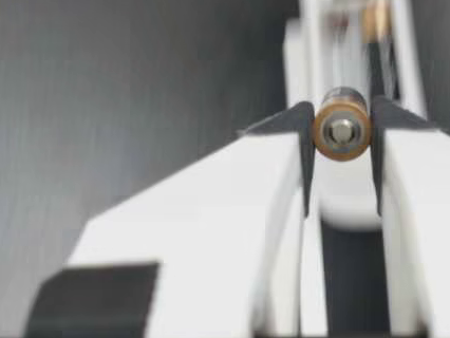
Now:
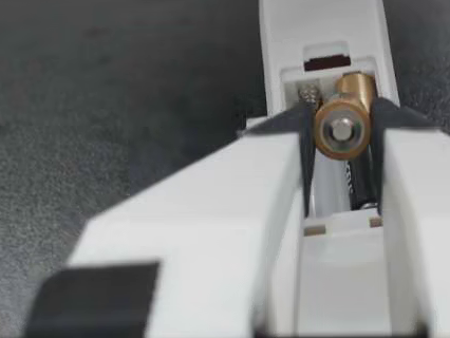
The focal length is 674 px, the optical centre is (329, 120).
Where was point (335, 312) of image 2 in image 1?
[357, 178]
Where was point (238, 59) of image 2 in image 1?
out of view
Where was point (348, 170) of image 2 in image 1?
[367, 73]
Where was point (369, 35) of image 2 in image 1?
out of view
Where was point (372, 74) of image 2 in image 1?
out of view
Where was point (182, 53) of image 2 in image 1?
out of view
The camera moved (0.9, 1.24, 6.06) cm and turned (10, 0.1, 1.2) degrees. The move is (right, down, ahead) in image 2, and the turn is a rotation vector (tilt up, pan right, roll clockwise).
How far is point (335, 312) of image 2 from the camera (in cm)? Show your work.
Match in image 1: (357, 178)
Lens distortion: small
Corrected for the turn = (357, 178) rotated by (-10, -0.1, -1.2) degrees = (359, 299)
Shift in x = 359 - 335 = 24 px
Pixels from centre = 359 - 329 = 30 px
Depth = (focal length * move right - pixels from centre * move ahead) / shift = (674 * 0.9 - 30 * 6.06) / 24 = (606.6 - 181.8) / 24 = 424.8 / 24 = 17.7 cm
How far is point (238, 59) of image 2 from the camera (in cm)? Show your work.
Match in image 1: out of view, so can't triangulate
Depth ~ 26.2 cm
